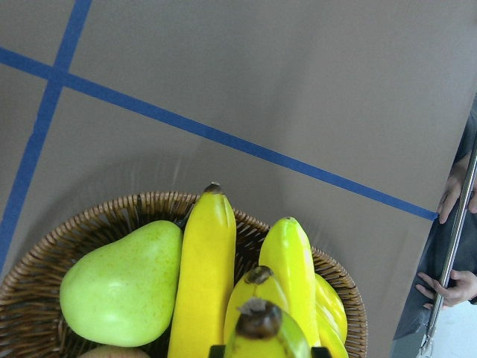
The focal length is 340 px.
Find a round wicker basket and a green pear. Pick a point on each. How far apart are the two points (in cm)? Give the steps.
Round wicker basket: pixel (35, 331), depth ~ 24.9 cm
Green pear: pixel (118, 292), depth ~ 21.1 cm
Offset in the image plane ~ 8.5 cm
Depth offset = 24.9 - 21.1 = 3.8 cm
Straight-line distance = sqrt(offset in the image plane**2 + depth offset**2) = sqrt(8.5**2 + 3.8**2) = 9.3 cm
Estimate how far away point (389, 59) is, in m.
0.346
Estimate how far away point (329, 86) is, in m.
0.326
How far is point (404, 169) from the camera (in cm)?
37.0
